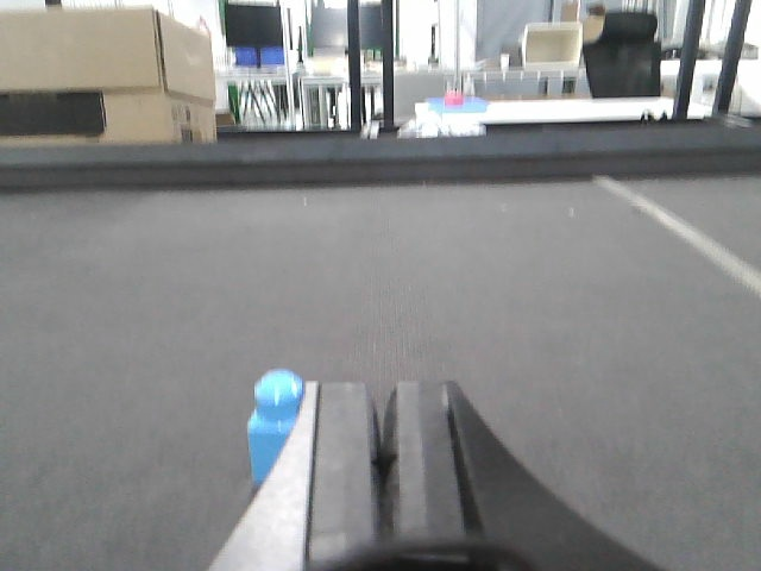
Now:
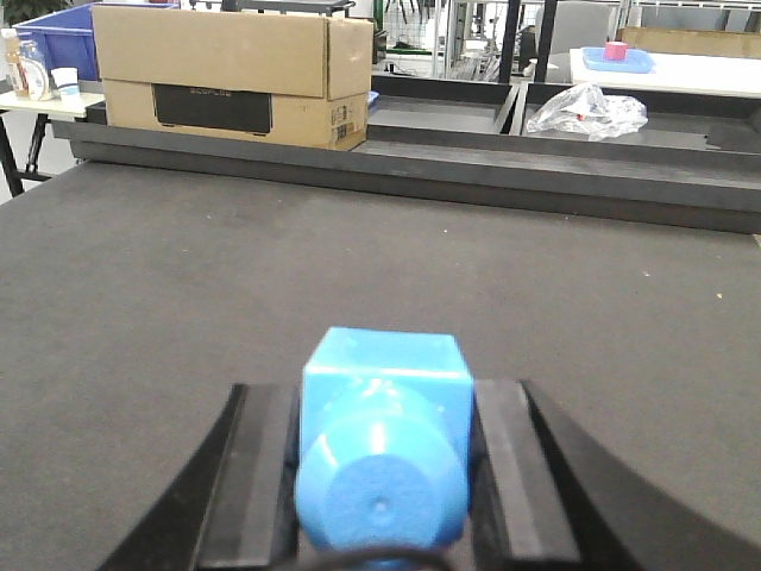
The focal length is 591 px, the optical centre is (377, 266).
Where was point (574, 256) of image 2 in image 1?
[434, 204]
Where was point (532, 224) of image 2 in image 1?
[391, 190]
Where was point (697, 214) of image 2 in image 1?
[540, 165]
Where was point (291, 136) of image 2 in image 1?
[129, 136]
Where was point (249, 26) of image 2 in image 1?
[70, 21]
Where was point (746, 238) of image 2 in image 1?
[586, 179]
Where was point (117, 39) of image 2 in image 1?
out of view
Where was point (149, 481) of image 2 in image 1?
out of view
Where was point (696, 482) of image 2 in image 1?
[576, 323]
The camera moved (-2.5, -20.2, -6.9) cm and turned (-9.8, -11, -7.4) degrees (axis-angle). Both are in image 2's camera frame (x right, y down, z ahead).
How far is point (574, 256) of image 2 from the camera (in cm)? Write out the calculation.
Match in image 1: (434, 204)
Lens distortion: small
Corrected for the turn = (434, 204) rotated by (9.8, 11, 7.4) degrees = (571, 110)
Shift in y = 110 - 256 = -146 px
Pixels from centre = 110 - 266 = -156 px
Depth = (focal length * move down - pixels from centre * move ahead) / shift = (591 * (-20.2) - (-156) * (-6.9)) / (-146) = (-11938.2 - 1076.4) / (-146) = -13014.6 / (-146) = 89.1 cm
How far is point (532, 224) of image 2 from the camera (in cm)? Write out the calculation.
Match in image 1: (391, 190)
Lens distortion: small
Corrected for the turn = (391, 190) rotated by (9.8, 11, 7.4) degrees = (526, 91)
Shift in y = 91 - 224 = -133 px
Pixels from centre = 91 - 266 = -175 px
Depth = (focal length * move down - pixels from centre * move ahead) / shift = (591 * (-20.2) - (-175) * (-6.9)) / (-133) = (-11938.2 - 1207.5) / (-133) = -13145.7 / (-133) = 98.8 cm
